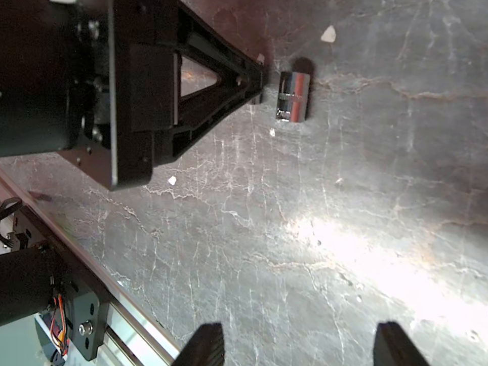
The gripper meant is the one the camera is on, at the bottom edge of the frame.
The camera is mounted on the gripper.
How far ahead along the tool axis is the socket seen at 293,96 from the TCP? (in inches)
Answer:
About 4.5 in
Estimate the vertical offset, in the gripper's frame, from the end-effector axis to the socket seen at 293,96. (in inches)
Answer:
Up by 1.2 in
